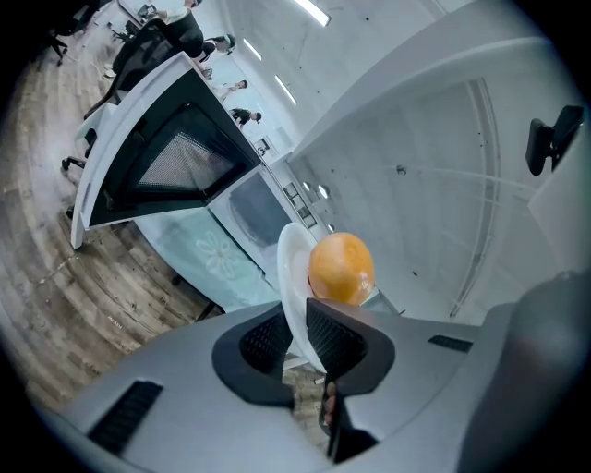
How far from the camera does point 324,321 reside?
0.276 feet

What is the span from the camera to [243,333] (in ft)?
0.20

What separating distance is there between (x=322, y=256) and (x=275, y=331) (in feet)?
0.24

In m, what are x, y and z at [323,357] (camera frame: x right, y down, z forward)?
(0.022, 0.094, 0.083)

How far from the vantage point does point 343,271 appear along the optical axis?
11.7 cm

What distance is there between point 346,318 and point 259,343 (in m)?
0.05

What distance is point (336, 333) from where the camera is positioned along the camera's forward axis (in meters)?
0.07

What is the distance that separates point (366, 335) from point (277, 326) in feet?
0.19

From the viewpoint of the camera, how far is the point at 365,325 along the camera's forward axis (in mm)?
62

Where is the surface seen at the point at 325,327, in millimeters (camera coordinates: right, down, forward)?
(21, 64, 83)

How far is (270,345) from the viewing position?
0.08m

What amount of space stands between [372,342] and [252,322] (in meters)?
0.06

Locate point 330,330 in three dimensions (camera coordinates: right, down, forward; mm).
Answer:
(23, 63, 79)

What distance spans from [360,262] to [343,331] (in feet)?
0.22

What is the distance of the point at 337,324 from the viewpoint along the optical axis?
7.3 centimetres

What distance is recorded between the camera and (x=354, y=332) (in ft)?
0.20

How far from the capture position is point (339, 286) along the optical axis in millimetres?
118
